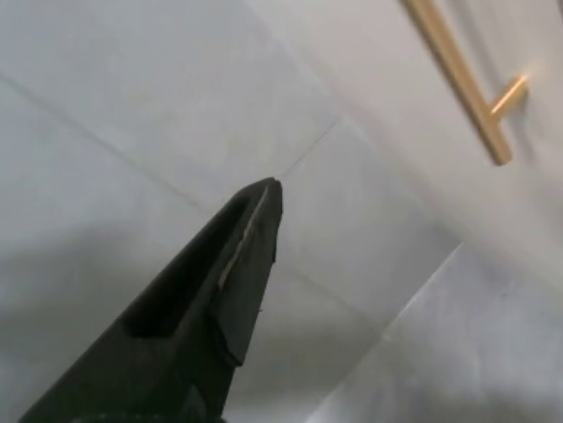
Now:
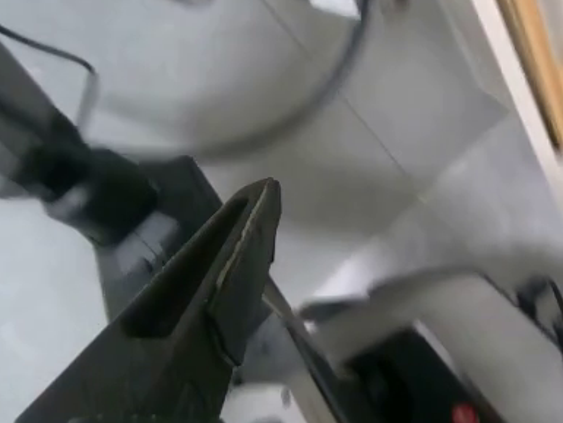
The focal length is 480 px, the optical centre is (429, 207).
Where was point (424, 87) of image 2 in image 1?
[371, 235]
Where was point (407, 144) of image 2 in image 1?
[359, 292]
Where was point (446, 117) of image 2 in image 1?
[399, 258]
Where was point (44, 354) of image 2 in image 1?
out of view
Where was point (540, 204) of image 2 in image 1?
[510, 339]
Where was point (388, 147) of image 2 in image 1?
[339, 299]
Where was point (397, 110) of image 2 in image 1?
[343, 263]
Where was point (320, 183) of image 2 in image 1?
[267, 351]
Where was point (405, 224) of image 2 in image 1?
[370, 367]
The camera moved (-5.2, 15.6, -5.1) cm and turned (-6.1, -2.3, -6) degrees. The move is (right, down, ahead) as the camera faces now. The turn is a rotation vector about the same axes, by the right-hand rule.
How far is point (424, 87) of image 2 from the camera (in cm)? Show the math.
Match in image 1: (371, 235)
Lens distortion: small
With the camera's turn undone = (371, 235) rotated by (6.1, 2.3, 6) degrees = (391, 179)
Disparity in y = 179 − 87 = 92 px
Pixels from centre = 179 − 207 = -28 px
Depth = (focal length × move down − pixels from centre × move ahead) / disparity = (480 × 15.6 − (-28) × (-5.1)) / 92 = (7488 − 142.8) / 92 = 7345.2 / 92 = 79.8 cm
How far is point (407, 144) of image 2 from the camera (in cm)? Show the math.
Match in image 1: (359, 292)
Lens distortion: small
With the camera's turn undone = (359, 292) rotated by (6.1, 2.3, 6) degrees = (374, 233)
Disparity in y = 233 − 144 = 89 px
Pixels from centre = 233 − 207 = 26 px
Depth = (focal length × move down − pixels from centre × move ahead) / disparity = (480 × 15.6 − 26 × (-5.1)) / 89 = (7488 − (-132.6)) / 89 = 7620.6 / 89 = 85.6 cm
